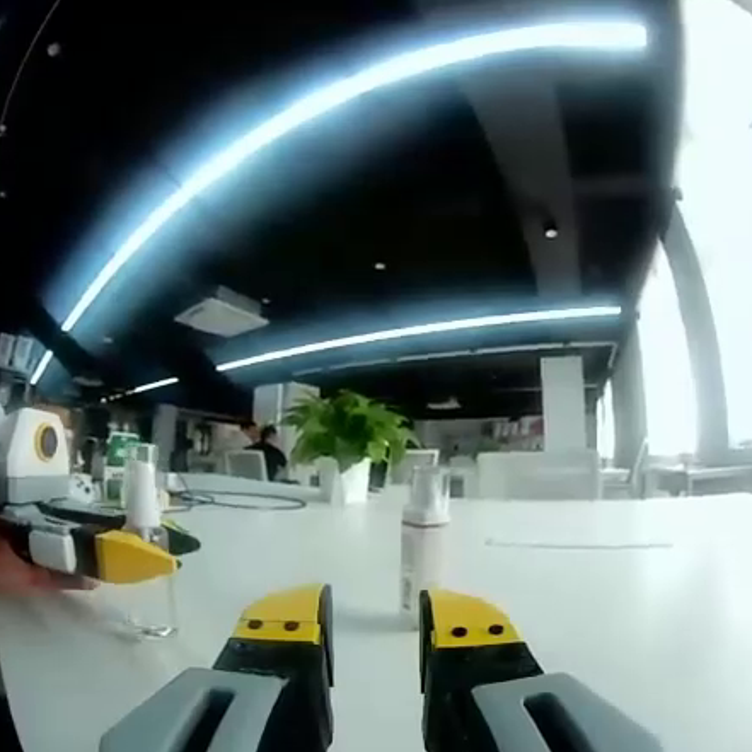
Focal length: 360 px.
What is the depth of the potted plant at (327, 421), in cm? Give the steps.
Actual span ~ 25.2 cm
Endpoints: (303, 399), (370, 462)
Apparent span = sqrt((370 - 303)**2 + (462 - 399)**2) = 92 px
Distance = focal length * actual span / apparent span = 360 * 25.2 / 92 = 98.6 cm
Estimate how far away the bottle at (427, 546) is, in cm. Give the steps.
Actual span ~ 3.1 cm
Endpoints: (400, 545), (443, 548)
Apparent span = sqrt((443 - 400)**2 + (548 - 545)**2) = 43 px
Distance = focal length * actual span / apparent span = 360 * 3.1 / 43 = 26.0 cm
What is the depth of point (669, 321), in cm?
231.2
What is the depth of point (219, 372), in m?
5.255
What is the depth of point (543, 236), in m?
2.560
